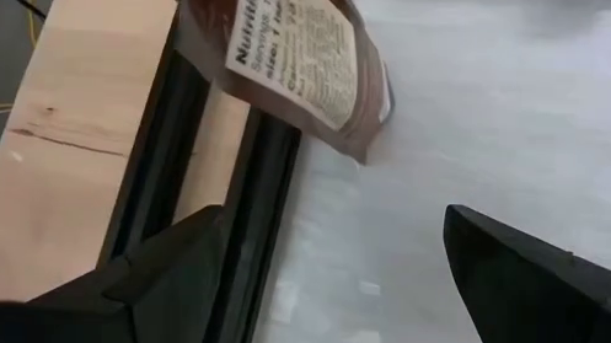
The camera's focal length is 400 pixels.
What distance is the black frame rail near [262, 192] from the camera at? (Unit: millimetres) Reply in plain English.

From the lens, the black frame rail near [262, 192] is about 182 millimetres away.

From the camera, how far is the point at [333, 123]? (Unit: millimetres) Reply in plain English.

Looking through the camera, the point at [333, 123] is about 124 millimetres away.

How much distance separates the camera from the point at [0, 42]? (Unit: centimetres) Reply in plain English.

From the lens, the point at [0, 42] is about 147.6 centimetres away.

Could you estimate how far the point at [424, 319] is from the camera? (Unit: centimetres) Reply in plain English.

The point at [424, 319] has a depth from the camera of 16.1 centimetres.

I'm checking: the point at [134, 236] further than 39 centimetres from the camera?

No

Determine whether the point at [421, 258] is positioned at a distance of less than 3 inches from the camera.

No

